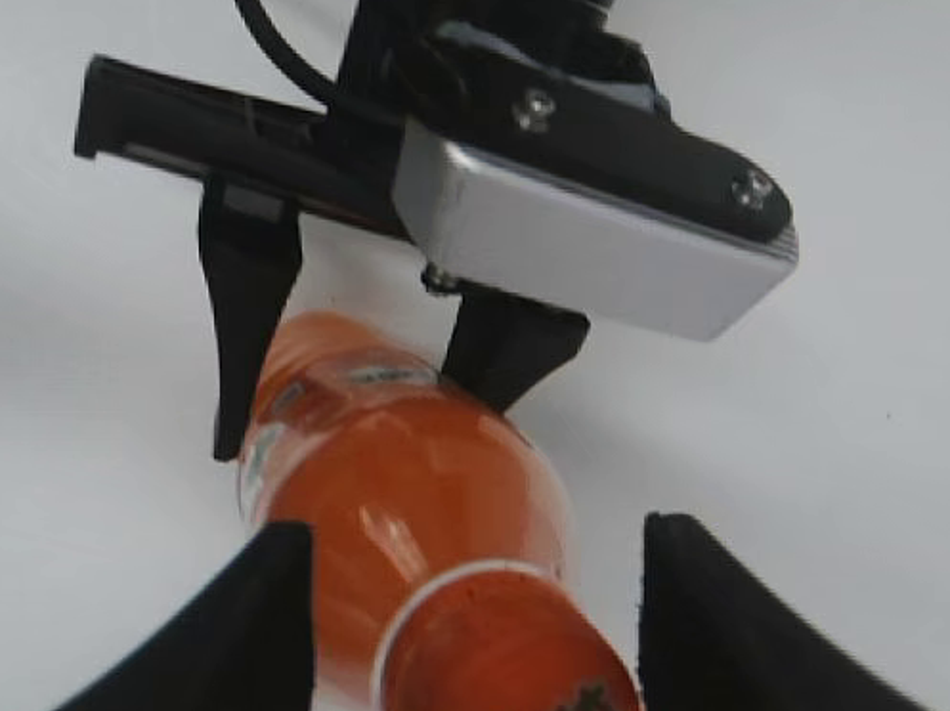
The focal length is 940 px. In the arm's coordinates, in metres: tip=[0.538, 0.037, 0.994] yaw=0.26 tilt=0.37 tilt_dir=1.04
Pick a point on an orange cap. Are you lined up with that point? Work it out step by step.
Orange cap: pixel (517, 708)
Going straight down, the gripper lands at: (485, 591)
Error right in the picture ~ 0.000 m
Error up in the picture ~ -0.008 m
Picture right, in the arm's axes = (cos(yaw), sin(yaw)) = (cos(0.26), sin(0.26)) = (0.966, 0.257)
Picture up, in the arm's axes = (-sin(yaw), cos(yaw)) = (-0.257, 0.966)
Move = error right * picture right + error up * picture up = 0.000 * (0.966, 0.257) + (-0.008) * (-0.257, 0.966) = (0.002, -0.008) m
Goal = tip + move = (0.538, 0.037) + (0.002, -0.008) = (0.540, 0.029) m
Distance to move = sqrt(0.002**2 + (-0.008)**2) = 0.008 m
Lined up (within 0.02 m)? 0.008 < 0.02, so yes
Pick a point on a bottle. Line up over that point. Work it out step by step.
Bottle: pixel (411, 471)
Going straight down, the gripper lands at: (485, 591)
Error right in the picture ~ -0.003 m
Error up in the picture ~ 0.010 m
Picture right, in the arm's axes = (cos(yaw), sin(yaw)) = (cos(0.26), sin(0.26)) = (0.966, 0.257)
Picture up, in the arm's axes = (-sin(yaw), cos(yaw)) = (-0.257, 0.966)
Move = error right * picture right + error up * picture up = -0.003 * (0.966, 0.257) + 0.010 * (-0.257, 0.966) = (-0.005, 0.009) m
Goal = tip + move = (0.538, 0.037) + (-0.005, 0.009) = (0.533, 0.046) m
Distance to move = sqrt((-0.005)**2 + 0.009**2) = 0.010 m
Already lined up (within 0.02 m)? 0.010 < 0.02, so yes
